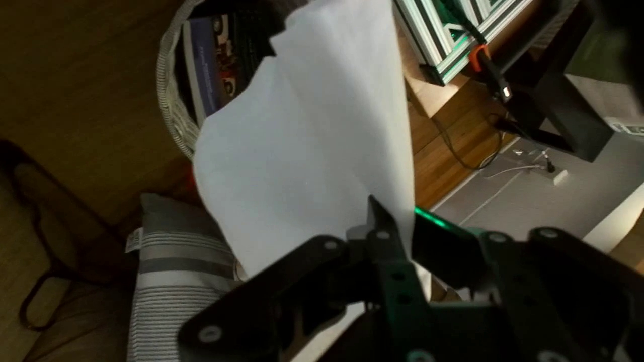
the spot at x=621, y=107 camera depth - 1117 mm
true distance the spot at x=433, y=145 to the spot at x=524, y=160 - 396 mm
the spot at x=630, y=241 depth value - 1096 mm
